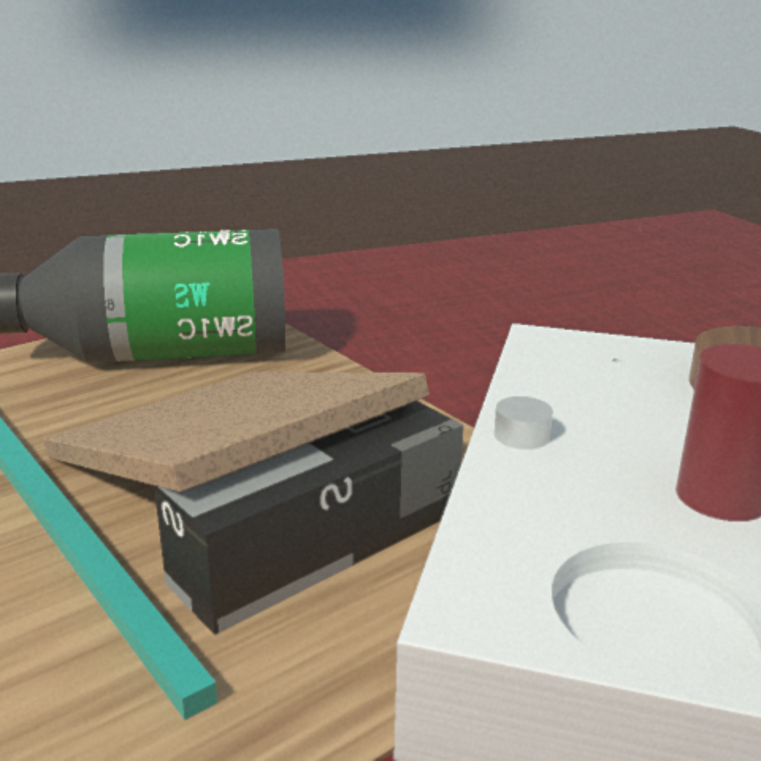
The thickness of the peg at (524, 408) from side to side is 0.02 m.
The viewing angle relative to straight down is 64°.
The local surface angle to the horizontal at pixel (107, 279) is 53°.
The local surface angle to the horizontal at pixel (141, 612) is 0°.
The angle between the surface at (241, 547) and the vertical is 0°.
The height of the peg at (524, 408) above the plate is 0.01 m.
